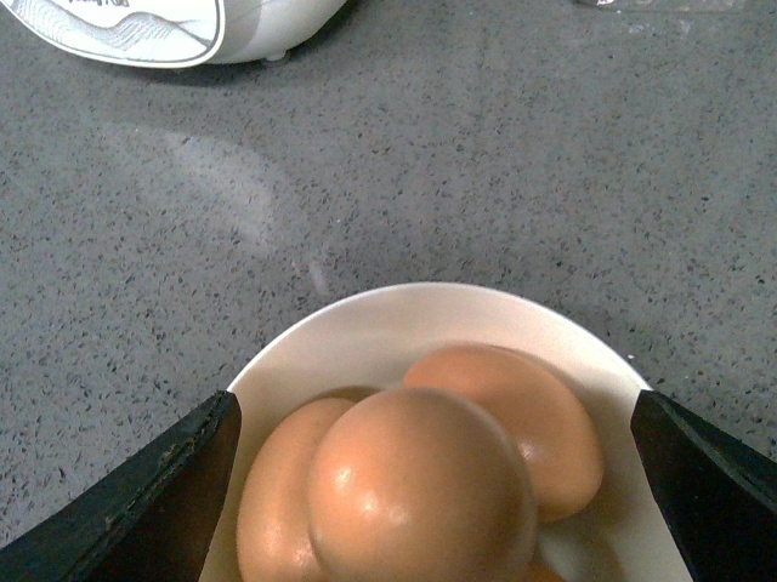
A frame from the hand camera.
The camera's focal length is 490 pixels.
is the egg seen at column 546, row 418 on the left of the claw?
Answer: no
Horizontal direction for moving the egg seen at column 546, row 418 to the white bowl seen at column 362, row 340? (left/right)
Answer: left
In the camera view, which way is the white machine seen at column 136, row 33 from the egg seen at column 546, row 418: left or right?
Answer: left
